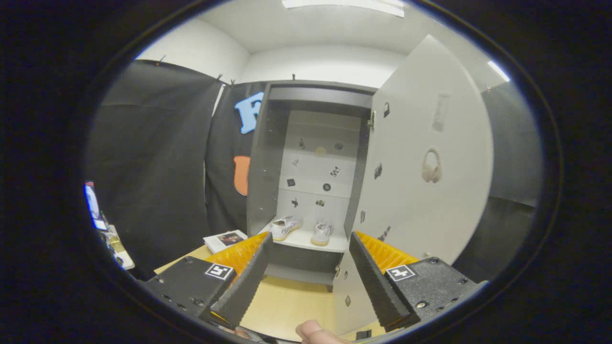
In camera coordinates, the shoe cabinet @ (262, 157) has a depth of 20.1 in.
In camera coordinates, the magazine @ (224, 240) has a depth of 27.7 in.
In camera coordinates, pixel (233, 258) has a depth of 3.4 in.
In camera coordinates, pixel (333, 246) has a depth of 19.7 in.
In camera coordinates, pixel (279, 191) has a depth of 29.1 in.
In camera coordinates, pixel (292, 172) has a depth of 28.7 in.
